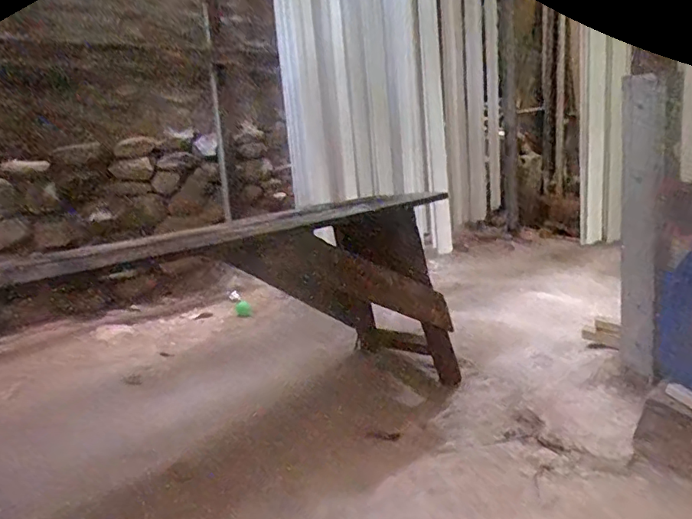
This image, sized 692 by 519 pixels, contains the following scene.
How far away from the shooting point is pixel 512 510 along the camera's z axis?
1.021m

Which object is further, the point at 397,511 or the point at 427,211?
the point at 427,211

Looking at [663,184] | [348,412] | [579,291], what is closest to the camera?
[663,184]

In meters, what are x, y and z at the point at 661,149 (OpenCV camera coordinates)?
(0.688, -0.239, 1.204)

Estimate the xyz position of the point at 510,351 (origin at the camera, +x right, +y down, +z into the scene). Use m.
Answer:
(0.506, 0.283, 1.696)

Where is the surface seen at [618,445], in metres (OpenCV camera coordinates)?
(0.566, 0.385, 1.146)

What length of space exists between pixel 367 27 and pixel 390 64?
17.3cm

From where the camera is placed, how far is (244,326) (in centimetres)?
238.0

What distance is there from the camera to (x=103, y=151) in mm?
2275

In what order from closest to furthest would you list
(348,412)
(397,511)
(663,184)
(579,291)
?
(397,511) → (663,184) → (348,412) → (579,291)

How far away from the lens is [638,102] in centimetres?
119.1

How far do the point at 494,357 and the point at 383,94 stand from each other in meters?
1.153

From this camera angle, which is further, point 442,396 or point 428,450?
point 442,396

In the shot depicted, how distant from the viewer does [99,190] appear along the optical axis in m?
2.155

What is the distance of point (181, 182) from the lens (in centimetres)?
261.4

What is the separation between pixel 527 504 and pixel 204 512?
66.8 cm

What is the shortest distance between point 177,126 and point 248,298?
2.698ft

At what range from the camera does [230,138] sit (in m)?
2.733

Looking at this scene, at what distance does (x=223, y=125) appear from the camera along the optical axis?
2695 millimetres

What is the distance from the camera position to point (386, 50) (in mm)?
2245

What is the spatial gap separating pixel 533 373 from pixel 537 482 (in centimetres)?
45.8

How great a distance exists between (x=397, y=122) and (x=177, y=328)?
48.30 inches

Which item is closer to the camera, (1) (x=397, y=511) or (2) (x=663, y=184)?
(1) (x=397, y=511)
